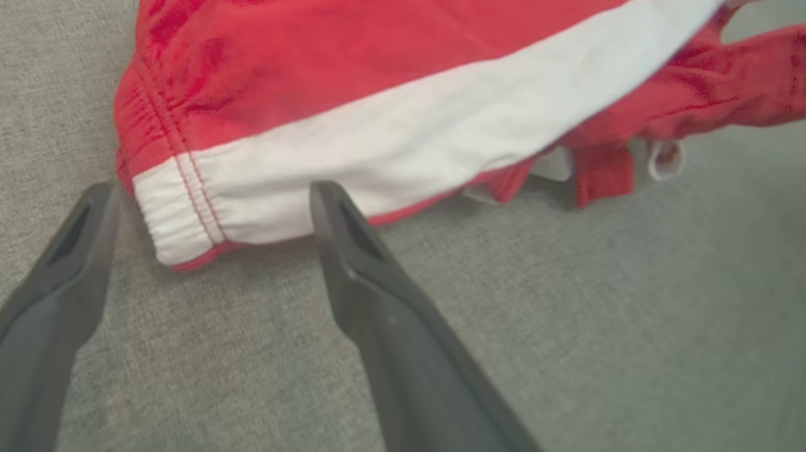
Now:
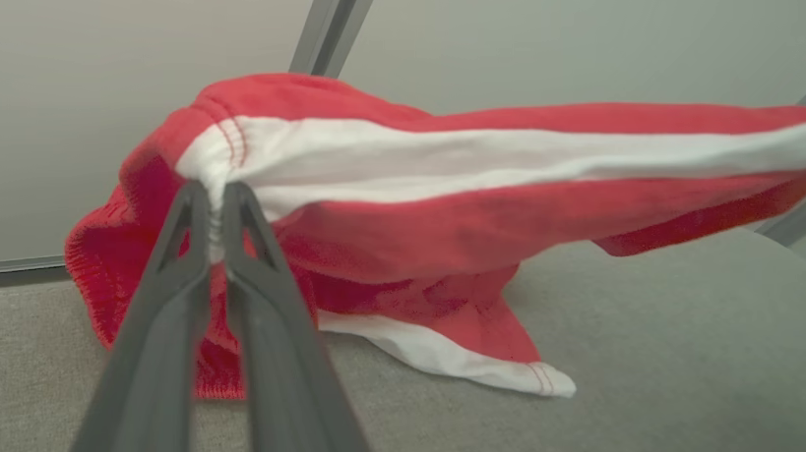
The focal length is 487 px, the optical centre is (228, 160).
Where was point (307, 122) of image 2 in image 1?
moved
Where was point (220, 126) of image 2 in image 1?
moved
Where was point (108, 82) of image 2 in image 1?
out of view
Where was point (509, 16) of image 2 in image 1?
out of view
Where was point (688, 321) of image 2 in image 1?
out of view
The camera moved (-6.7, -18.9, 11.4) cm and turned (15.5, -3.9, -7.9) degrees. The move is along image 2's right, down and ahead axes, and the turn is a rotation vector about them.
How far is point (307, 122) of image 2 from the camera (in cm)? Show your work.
Same point in image 1: it moved, so can't triangulate
Depth ≈ 11.5 cm
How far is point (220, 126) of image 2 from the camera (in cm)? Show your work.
Same point in image 1: it moved, so can't triangulate
Depth ≈ 11.2 cm
